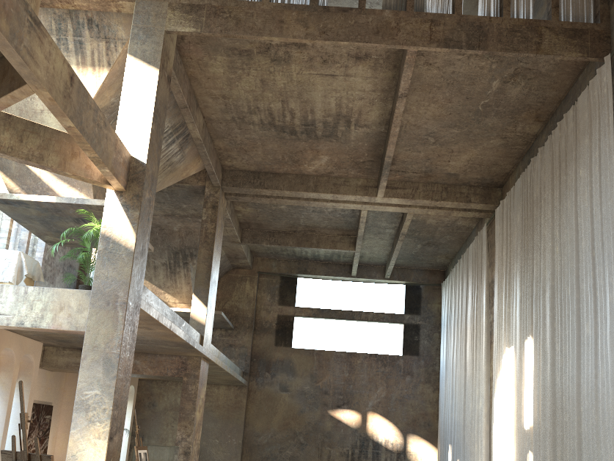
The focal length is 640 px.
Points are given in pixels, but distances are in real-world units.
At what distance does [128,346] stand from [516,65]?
30.0ft

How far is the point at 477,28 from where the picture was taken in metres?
12.0

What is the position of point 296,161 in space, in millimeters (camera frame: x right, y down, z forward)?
(-278, -1884, 18292)

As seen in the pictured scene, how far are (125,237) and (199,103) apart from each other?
5724mm

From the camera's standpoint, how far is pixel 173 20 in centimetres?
1216

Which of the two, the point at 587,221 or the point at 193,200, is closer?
the point at 587,221

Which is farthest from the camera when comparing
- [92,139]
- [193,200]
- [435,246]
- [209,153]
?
[435,246]

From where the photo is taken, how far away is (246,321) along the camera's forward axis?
2698cm

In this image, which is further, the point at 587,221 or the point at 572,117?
the point at 572,117

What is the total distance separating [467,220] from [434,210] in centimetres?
265

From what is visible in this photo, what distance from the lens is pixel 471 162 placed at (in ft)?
57.1

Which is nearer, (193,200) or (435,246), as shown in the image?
(193,200)

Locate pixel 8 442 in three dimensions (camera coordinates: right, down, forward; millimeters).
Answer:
(-7518, 5321, 16008)

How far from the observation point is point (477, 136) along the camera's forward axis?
52.5 ft

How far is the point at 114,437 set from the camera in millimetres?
10105

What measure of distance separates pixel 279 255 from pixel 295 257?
693 millimetres

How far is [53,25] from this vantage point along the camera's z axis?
42.2 ft

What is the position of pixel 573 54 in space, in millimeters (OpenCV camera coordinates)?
(4747, -3110, 11739)

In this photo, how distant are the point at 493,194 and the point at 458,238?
477cm

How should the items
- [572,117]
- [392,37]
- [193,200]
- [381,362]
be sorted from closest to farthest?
[392,37] < [572,117] < [193,200] < [381,362]

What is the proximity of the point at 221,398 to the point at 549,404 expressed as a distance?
16.4 m

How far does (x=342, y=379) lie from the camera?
2641 centimetres

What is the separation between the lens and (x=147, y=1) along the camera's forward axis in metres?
12.3
